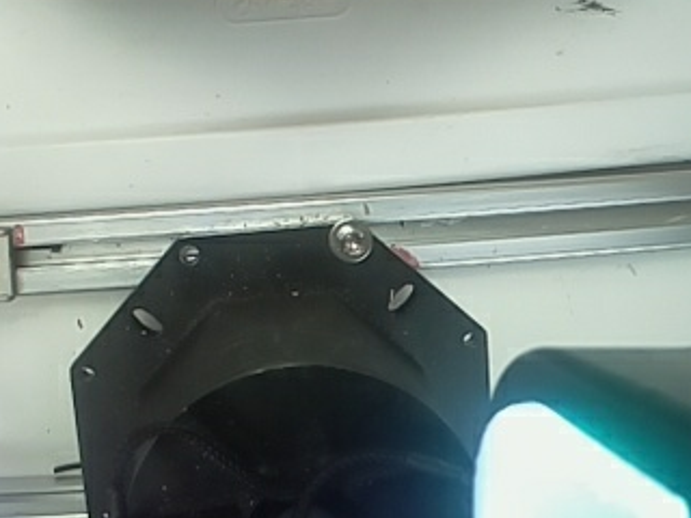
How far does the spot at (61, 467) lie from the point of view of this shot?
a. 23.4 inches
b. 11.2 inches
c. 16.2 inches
b. 11.2 inches
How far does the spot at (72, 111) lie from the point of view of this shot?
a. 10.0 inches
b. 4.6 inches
a. 10.0 inches
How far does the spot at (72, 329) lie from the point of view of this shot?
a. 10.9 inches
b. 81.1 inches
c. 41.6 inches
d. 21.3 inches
a. 10.9 inches
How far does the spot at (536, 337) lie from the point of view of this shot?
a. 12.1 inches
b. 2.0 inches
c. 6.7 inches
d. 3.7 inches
a. 12.1 inches
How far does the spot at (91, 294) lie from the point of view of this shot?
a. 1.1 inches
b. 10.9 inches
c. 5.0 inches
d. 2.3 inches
b. 10.9 inches
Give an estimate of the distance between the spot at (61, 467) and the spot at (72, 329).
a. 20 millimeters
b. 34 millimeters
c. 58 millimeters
c. 58 millimeters
